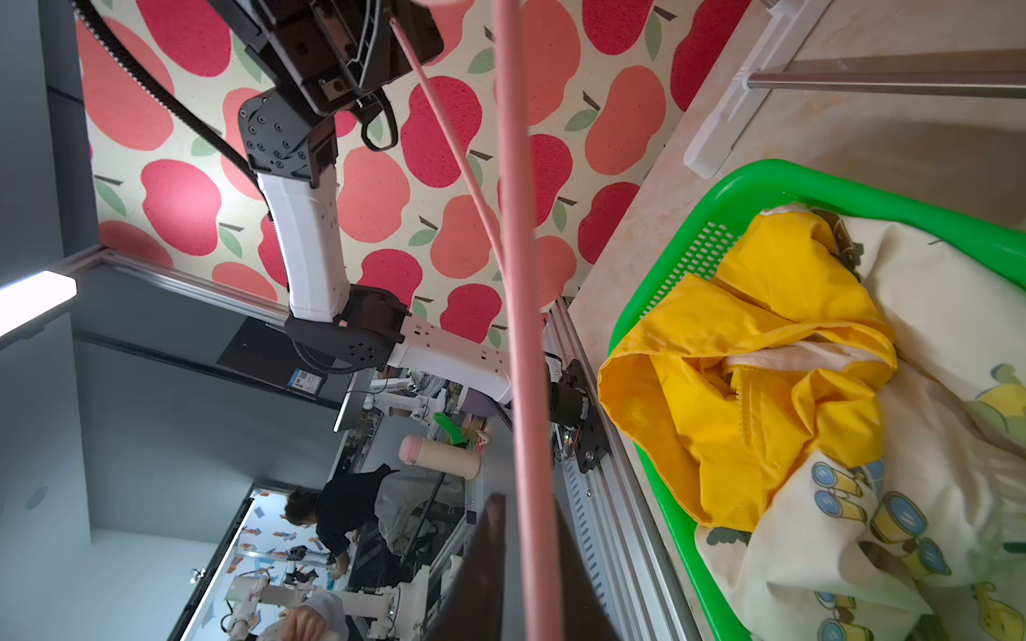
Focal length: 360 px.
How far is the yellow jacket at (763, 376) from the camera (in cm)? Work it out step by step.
True span ≈ 18.9 cm
Edge pixels: (684, 277), (825, 453)
Span in pixels = √((825 - 684)² + (453 - 277)²) = 226 px
Distance = focal length × true span / span in pixels = 360 × 18.9 / 226 = 30.1 cm
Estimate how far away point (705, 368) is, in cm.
31.7
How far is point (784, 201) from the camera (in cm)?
32.9
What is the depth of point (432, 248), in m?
0.793
